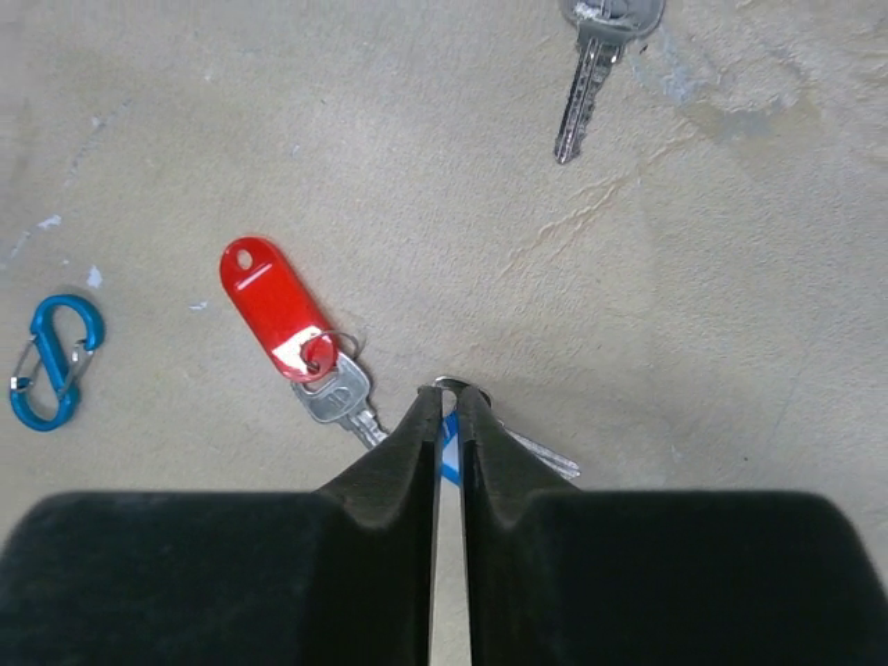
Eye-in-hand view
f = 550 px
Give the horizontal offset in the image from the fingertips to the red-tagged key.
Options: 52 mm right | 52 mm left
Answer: 52 mm left
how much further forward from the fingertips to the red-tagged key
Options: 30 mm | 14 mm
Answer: 30 mm
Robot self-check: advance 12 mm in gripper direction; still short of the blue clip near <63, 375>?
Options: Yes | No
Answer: Yes
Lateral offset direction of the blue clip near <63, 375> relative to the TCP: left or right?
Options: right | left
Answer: left
